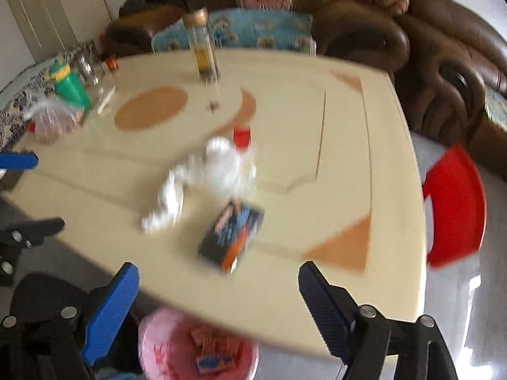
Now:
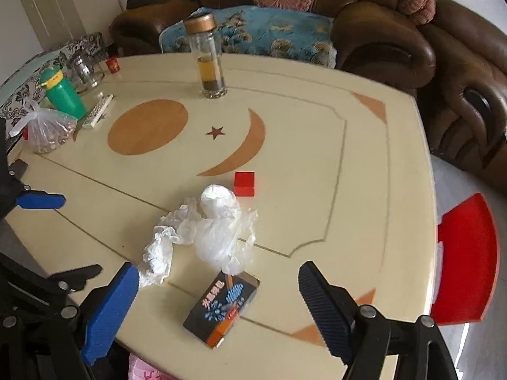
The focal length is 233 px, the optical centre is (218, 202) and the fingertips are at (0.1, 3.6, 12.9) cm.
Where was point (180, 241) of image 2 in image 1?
[190, 181]
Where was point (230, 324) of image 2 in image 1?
[242, 246]
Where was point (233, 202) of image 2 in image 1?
[233, 151]
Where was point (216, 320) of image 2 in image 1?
[228, 244]
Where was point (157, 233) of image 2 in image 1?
[171, 173]
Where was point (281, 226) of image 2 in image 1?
[277, 168]
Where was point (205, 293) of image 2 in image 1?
[216, 222]
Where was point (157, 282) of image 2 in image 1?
[170, 223]
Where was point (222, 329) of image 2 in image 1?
[236, 249]
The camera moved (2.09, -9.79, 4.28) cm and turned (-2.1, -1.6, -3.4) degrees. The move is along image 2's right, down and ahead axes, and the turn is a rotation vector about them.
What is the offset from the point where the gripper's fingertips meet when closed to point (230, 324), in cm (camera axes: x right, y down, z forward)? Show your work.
In image 1: (242, 246)
Lens distortion: too large to triangulate
Depth by eye ≈ 24.4 cm
Right of the camera ≈ 1.5 cm
Down from the camera ≈ 14.2 cm
Offset = (right, down, depth) - fingertips = (1.5, 14.2, 24.4) - (0.1, 3.6, 12.9) = (1.4, 10.6, 11.5) cm
Between the fingers? no
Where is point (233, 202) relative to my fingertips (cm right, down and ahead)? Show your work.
In image 1: (233, 151)
Lens distortion: small
Without the rotation = (233, 151) rotated by (2.1, 1.6, 3.4) degrees = (243, 143)
Shift in y = 143 - 202 = -59 px
Pixels from centre = 143 - 202 = -59 px
Depth = (focal length · move down - pixels from centre · move ahead) / shift = (233 · (-9.79) - (-59) · 4.28) / (-59) = (-2281.07 - (-252.52)) / (-59) = -2028.55 / (-59) = 34.4 cm
Right of the camera = (x - centre x) · depth / focal length = (233 - 218) · 34.4 / 233 = 2.2 cm
Down from the camera = (y - centre y) · depth / focal length = (202 - 202) · 34.4 / 233 = 0.0 cm
Offset = (right, down, depth) - fingertips = (2.2, 0.0, 34.4) - (0.1, 3.6, 12.9) = (2.1, -3.6, 21.5) cm
Between the fingers? no
